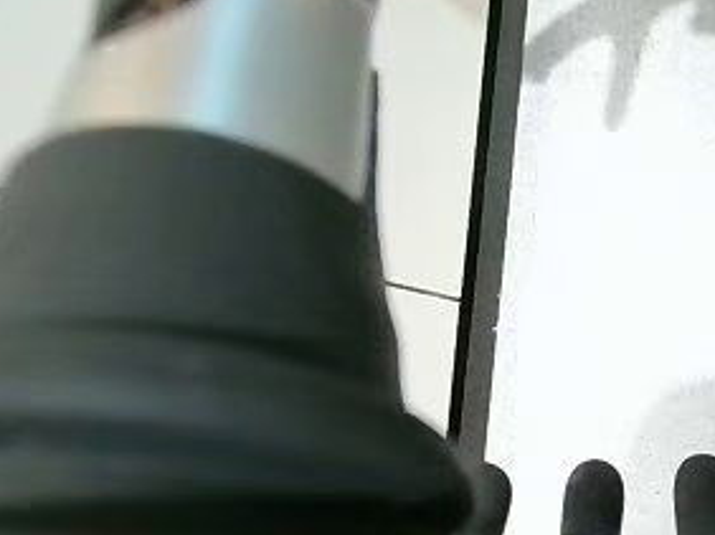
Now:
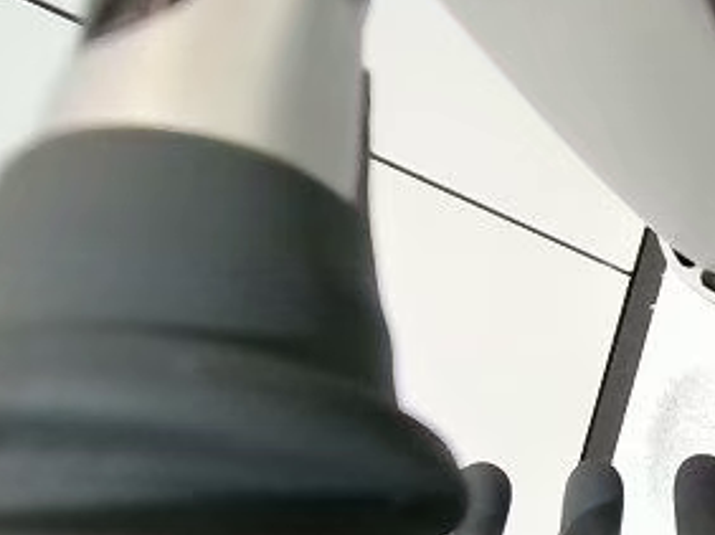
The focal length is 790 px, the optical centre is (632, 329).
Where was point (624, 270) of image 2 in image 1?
[454, 297]
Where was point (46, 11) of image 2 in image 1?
out of view
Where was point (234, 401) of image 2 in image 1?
on the gripper
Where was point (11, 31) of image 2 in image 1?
out of view
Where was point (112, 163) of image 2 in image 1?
on the gripper
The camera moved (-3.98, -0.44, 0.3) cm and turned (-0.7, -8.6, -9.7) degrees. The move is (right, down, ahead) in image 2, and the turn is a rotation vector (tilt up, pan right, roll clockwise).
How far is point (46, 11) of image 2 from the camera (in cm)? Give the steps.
Same point in image 1: out of view, so can't triangulate
Depth: about 27.4 cm
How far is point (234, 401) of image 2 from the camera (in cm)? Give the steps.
Same point in image 1: it moves with the camera, so can't triangulate
Depth: about 5.2 cm
